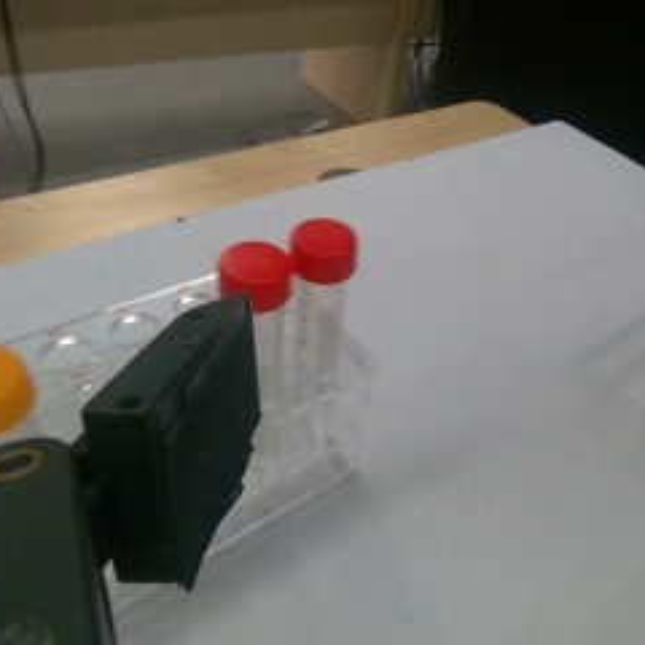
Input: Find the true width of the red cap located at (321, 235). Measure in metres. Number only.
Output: 0.018
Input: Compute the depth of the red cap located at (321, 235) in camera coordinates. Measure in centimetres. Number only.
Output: 17.9
